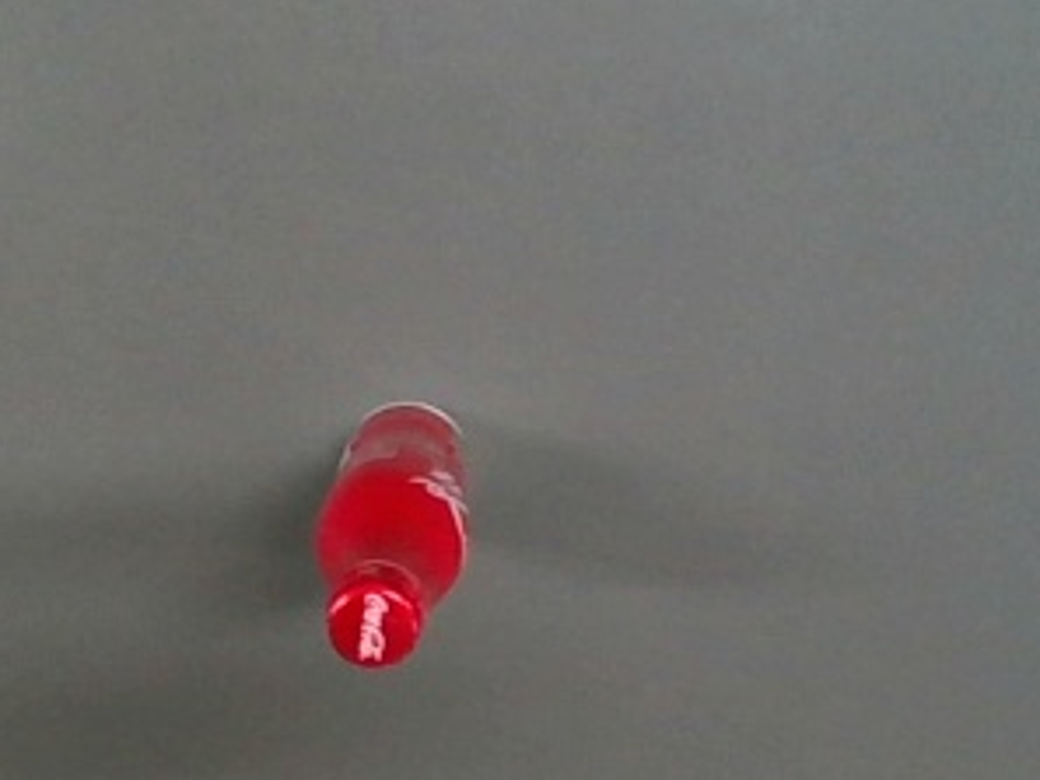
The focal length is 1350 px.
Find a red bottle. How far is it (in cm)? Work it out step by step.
Position in the image: (397, 522)
Edges: (320, 535), (463, 535)
Size in pixels = 463 - 320 = 143 px
Actual size ≈ 4.8 cm
Depth = focal length * actual size / size in pixels = 1350 * 4.8 / 143 = 45.3 cm
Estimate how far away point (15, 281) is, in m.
0.553
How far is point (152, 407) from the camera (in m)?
0.567
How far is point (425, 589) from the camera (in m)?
0.420
